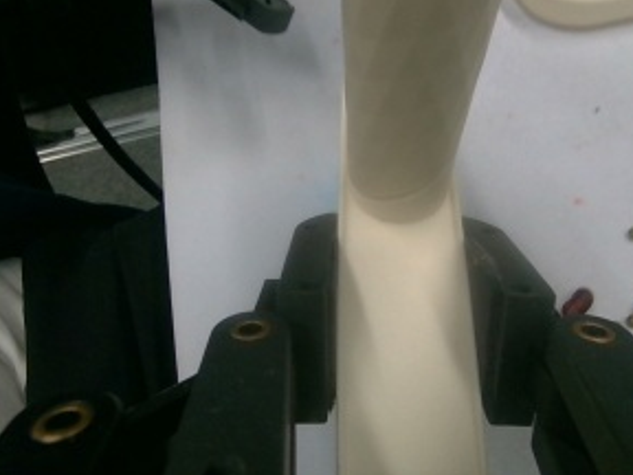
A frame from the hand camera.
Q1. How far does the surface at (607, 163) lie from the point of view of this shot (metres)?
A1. roughly 0.213m

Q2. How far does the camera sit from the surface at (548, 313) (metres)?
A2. roughly 0.073m

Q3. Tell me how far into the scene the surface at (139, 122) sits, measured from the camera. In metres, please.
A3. roughly 1.200m

